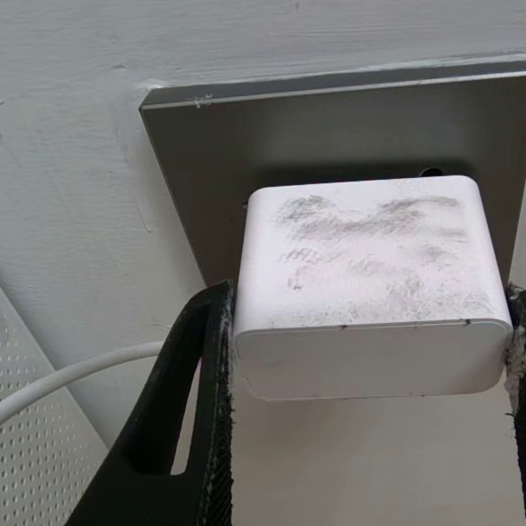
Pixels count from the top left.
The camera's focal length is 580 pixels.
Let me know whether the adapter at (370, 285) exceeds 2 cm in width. yes
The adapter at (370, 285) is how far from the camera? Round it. 12 cm
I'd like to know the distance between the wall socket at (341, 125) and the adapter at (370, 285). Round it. 4 cm
